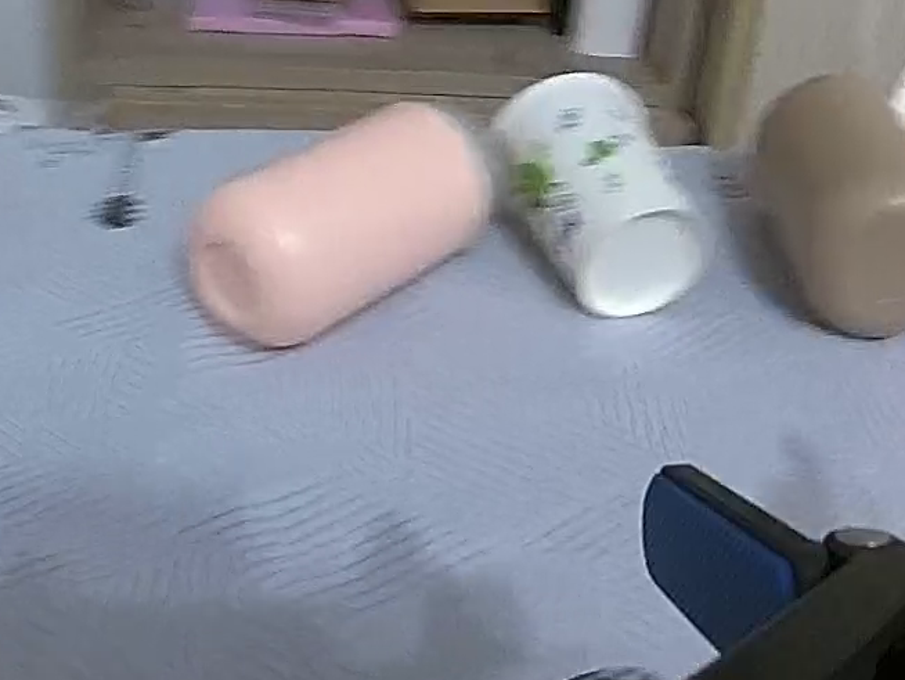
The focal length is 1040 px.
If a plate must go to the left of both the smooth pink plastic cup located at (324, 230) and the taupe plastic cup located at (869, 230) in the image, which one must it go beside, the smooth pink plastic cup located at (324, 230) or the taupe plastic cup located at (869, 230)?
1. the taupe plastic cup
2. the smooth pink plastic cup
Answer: 2. the smooth pink plastic cup
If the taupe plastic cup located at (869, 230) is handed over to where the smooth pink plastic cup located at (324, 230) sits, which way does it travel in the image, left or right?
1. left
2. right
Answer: 1. left
